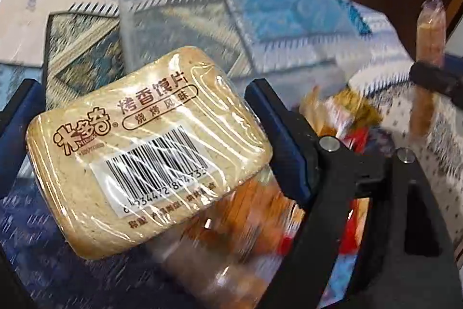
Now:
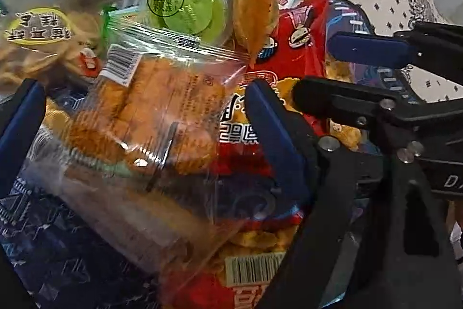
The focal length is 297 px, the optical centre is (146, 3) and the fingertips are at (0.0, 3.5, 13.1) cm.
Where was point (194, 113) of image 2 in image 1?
[271, 216]
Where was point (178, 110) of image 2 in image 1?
[262, 214]
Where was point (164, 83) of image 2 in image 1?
[254, 197]
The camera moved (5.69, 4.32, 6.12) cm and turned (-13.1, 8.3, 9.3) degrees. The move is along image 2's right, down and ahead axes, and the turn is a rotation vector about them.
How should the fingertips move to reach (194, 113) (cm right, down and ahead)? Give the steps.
Match in image 1: (271, 216)
Lens distortion: too large to triangulate
Depth ~ 12.4 cm
Right of the camera ~ 2.1 cm
Down from the camera ~ 4.9 cm
From the fingertips = (right, down, depth) - fingertips = (2.1, 4.9, 12.4) - (0.0, 3.5, 13.1) = (2.1, 1.4, -0.7) cm
If I closed now, would that point be between the fingertips? maybe
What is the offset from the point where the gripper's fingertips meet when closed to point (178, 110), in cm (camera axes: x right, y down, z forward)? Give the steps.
Match in image 1: (262, 214)
Lens distortion: too large to triangulate
Depth ~ 12.3 cm
Right of the camera ~ 1.4 cm
Down from the camera ~ 4.7 cm
From the fingertips = (right, down, depth) - fingertips = (1.4, 4.7, 12.3) - (0.0, 3.5, 13.1) = (1.4, 1.2, -0.8) cm
If I closed now, would that point be between the fingertips? yes
